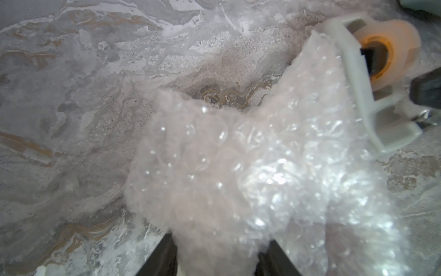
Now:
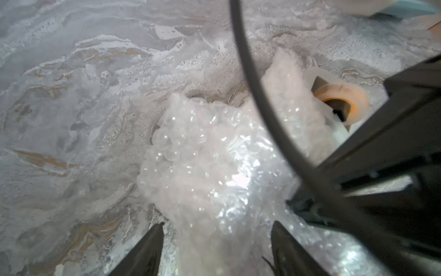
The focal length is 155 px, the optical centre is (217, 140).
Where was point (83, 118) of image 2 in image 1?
[74, 97]
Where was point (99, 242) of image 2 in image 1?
[88, 245]
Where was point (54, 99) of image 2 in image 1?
[38, 69]
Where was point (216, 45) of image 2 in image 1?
[239, 26]
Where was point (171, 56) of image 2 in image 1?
[185, 33]
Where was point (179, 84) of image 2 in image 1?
[192, 70]
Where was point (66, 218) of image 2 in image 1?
[49, 215]
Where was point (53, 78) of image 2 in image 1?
[37, 42]
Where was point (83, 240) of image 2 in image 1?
[69, 241]
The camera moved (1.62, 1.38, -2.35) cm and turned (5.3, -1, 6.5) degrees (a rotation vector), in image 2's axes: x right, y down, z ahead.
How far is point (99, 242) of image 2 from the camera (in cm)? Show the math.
In image 1: (88, 245)
Lens distortion: small, but non-square pixels can throw off triangulation
Depth by eye ≈ 14.1 cm
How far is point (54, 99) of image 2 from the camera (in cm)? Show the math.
In image 1: (38, 69)
Lens distortion: small
With the camera's turn undone = (38, 69) rotated by (-5.3, 1, -6.5) degrees = (44, 106)
Parallax in x = 44 - 54 = -10 px
Pixels from centre = 44 - 217 = -173 px
Depth = (focal length * move right - pixels from centre * move ahead) / parallax = (155 * 1.62 - (-173) * (-2.35)) / (-10) = (251.1 - 406.55) / (-10) = -155.45 / (-10) = 15.5 cm
